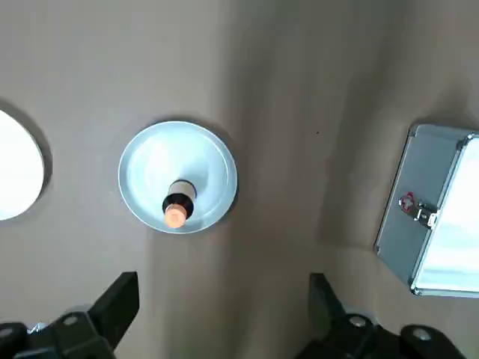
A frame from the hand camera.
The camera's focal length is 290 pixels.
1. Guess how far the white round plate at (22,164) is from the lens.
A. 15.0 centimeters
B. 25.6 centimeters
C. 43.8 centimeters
C
